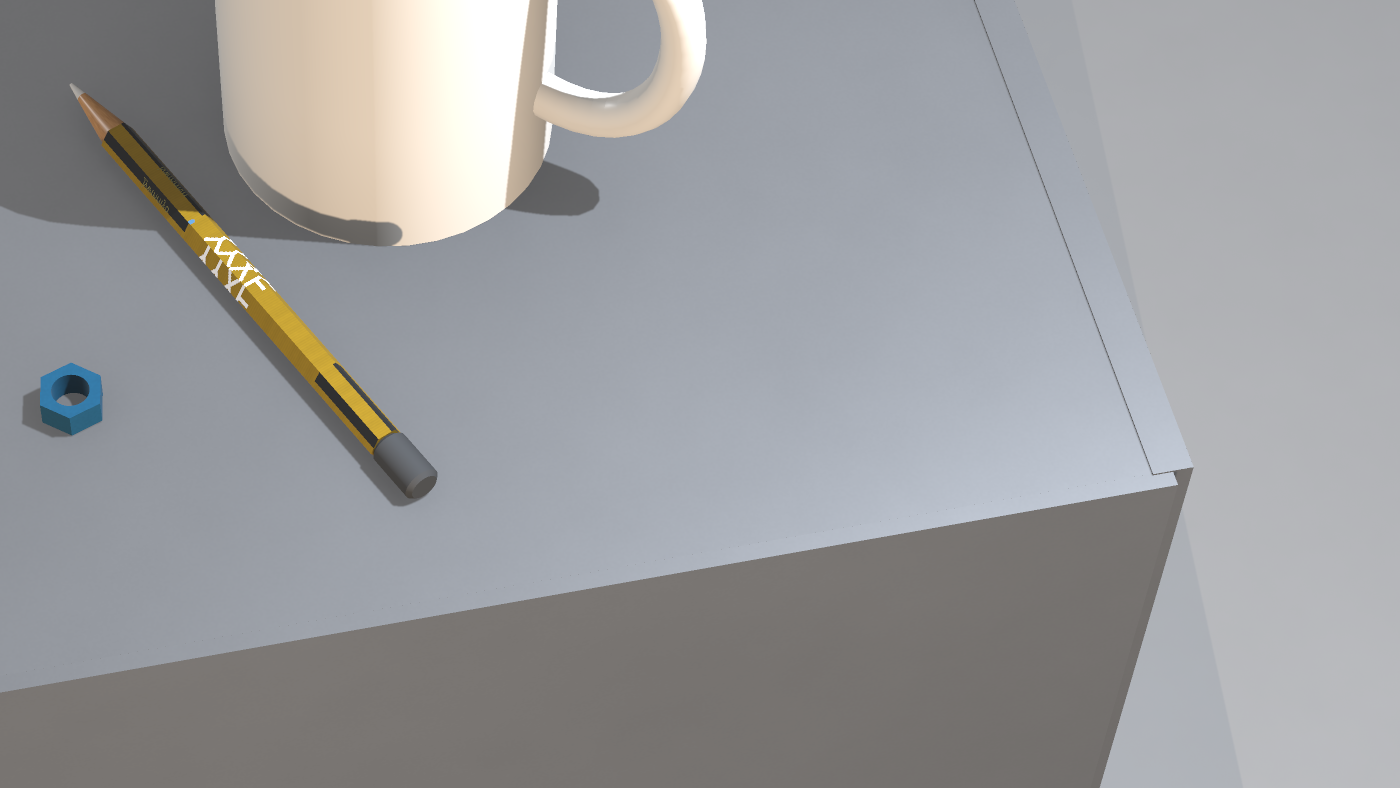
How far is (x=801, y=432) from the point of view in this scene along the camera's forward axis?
820 millimetres

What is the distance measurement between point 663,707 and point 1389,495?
1.341 meters

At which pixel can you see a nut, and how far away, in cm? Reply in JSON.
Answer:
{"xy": [68, 384], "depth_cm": 81.2}

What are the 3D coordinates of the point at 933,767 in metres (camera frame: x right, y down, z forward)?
(0.056, 0.090, 0.898)

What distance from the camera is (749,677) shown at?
33.11 inches

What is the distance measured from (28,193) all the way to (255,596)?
4.75 inches

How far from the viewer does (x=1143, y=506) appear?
822 millimetres

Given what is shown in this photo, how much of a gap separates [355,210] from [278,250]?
21mm

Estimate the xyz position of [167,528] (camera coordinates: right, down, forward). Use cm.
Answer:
(-11.3, 2.9, 79.6)

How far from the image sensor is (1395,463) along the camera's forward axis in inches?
84.10

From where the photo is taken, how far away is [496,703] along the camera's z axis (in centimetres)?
82.3

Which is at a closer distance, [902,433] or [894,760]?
[902,433]

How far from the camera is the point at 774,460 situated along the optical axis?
81.5cm

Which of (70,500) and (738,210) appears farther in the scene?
(738,210)

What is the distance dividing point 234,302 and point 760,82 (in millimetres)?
137

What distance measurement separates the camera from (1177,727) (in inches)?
79.77

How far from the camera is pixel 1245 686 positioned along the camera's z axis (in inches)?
80.47

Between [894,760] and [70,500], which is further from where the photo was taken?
[894,760]
